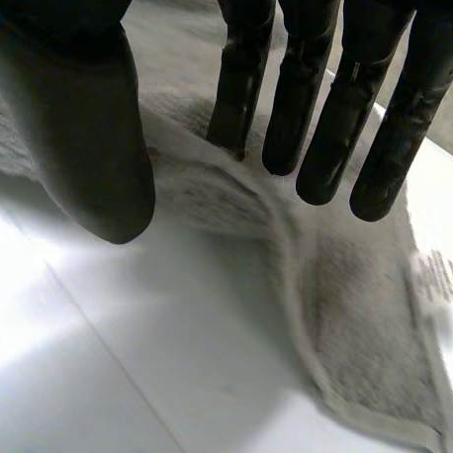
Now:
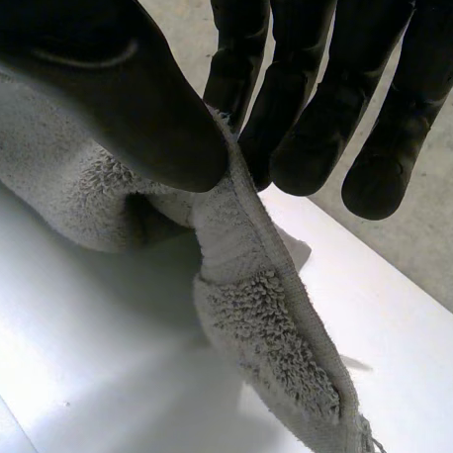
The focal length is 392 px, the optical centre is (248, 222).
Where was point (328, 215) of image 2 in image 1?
[446, 151]
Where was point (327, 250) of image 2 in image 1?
out of view
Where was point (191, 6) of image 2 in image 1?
out of view
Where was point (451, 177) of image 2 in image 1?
out of view
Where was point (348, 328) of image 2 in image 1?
out of view
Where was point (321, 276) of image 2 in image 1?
out of view
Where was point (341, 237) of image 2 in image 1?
out of view
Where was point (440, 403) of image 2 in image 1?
out of view
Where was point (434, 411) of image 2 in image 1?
out of view
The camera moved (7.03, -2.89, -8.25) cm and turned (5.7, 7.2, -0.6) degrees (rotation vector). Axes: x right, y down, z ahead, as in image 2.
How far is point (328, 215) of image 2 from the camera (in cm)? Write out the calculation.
Match in image 1: (446, 151)
Lens distortion: small
Corrected for the turn = (446, 151) rotated by (-5.7, -7.2, 0.6) degrees = (386, 195)
Parallax in x = 386 - 328 = 58 px
Pixels from centre = 386 - 248 = 138 px
Depth = (focal length * move right - pixels from centre * move ahead) / parallax = (392 * 7.03 - 138 * (-8.25)) / 58 = (2755.76 - (-1138.5)) / 58 = 3894.26 / 58 = 67.1 cm
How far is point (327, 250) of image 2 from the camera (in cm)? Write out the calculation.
Match in image 1: out of view, so can't triangulate
Depth: about 55.9 cm
